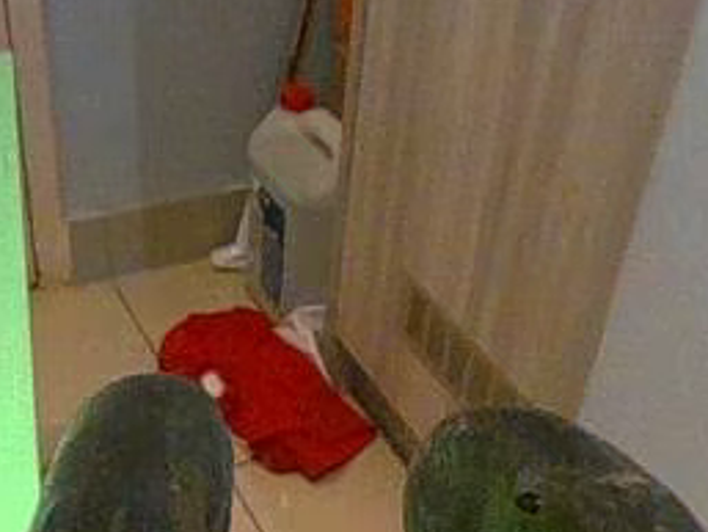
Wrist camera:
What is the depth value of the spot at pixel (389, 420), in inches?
About 42.6in.
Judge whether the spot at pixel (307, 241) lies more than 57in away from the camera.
no
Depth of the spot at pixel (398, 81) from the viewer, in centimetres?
I'd estimate 94.4cm.
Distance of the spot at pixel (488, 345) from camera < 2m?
yes
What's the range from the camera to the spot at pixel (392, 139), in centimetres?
About 97.0cm from the camera.
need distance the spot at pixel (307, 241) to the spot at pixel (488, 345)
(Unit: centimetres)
Approximately 31.8cm.
